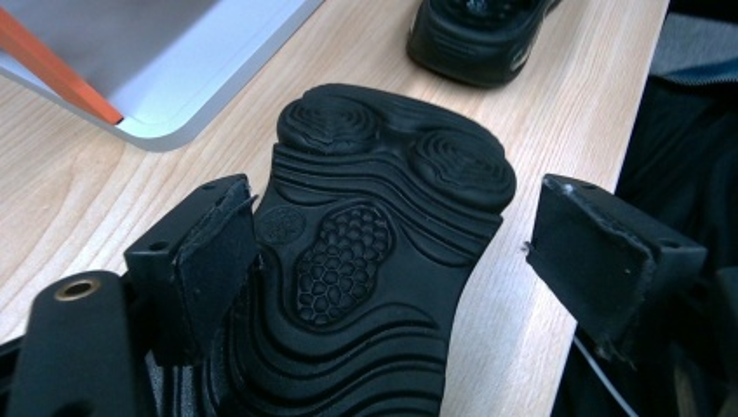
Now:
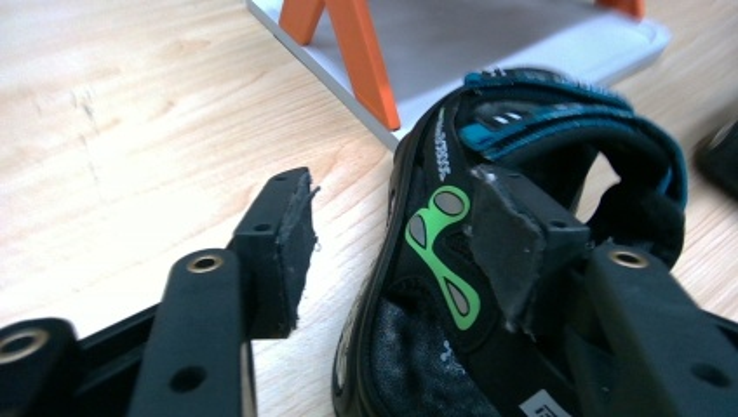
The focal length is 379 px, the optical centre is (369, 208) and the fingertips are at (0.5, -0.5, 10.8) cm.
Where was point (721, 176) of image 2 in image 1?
[422, 62]
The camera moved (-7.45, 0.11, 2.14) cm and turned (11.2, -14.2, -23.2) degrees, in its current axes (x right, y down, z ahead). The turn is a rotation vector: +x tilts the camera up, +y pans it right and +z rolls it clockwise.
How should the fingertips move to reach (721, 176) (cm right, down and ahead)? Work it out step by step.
Match in image 1: (422, 62)
Lens distortion: small
With the camera's turn undone = (422, 62) rotated by (-11.2, 14.2, 23.2) degrees = (558, 184)
Disparity in x = 558 - 721 = -163 px
Pixels from centre = 558 - 369 = 189 px
Depth = (focal length × move right - pixels from centre × move ahead) / disparity = (379 × (-7.45) - 189 × 2.14) / (-163) = (-2823.55 - 404.46) / (-163) = -3228.01 / (-163) = 19.8 cm
Right of the camera ≈ 18.6 cm
Down from the camera ≈ -1.7 cm
From the fingertips = (right, down, depth) - fingertips = (18.6, -1.7, 19.8) - (0.5, -0.5, 10.8) = (18.1, -1.2, 9.0) cm
Between the fingers? no
